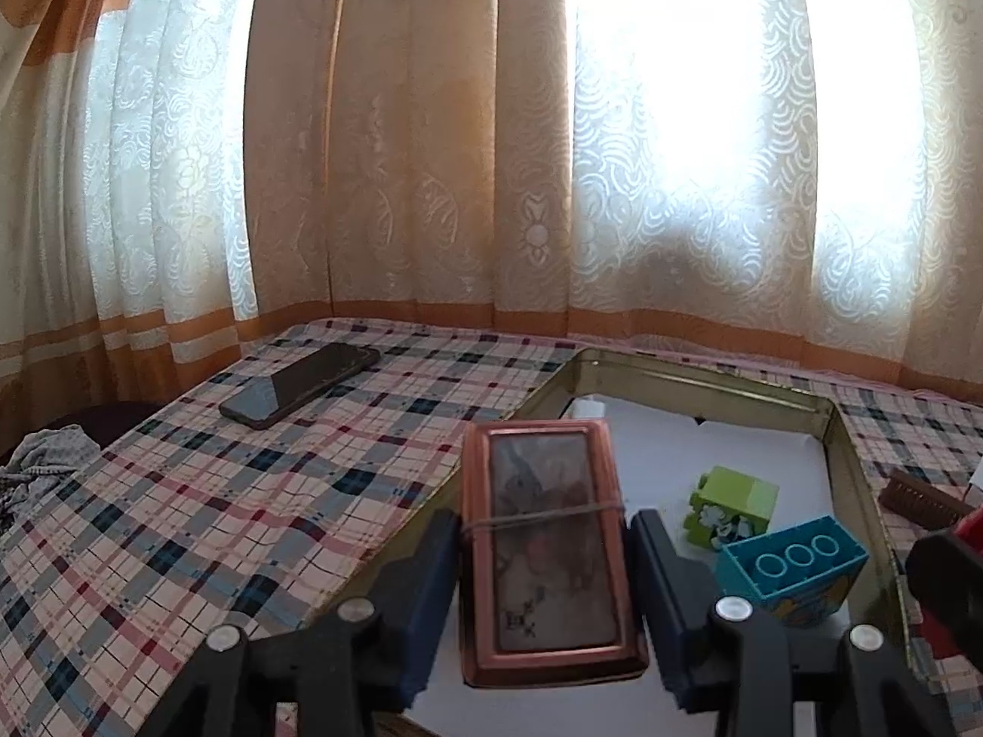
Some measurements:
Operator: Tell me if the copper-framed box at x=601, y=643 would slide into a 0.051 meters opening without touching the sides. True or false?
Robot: True.
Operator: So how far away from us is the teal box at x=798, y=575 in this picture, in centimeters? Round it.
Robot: 15 centimeters.
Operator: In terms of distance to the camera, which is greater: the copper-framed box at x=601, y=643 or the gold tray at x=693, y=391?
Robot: The gold tray.
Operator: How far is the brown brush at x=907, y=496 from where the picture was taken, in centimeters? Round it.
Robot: 24 centimeters.
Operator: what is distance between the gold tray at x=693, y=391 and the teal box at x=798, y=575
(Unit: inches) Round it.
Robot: 8 inches.
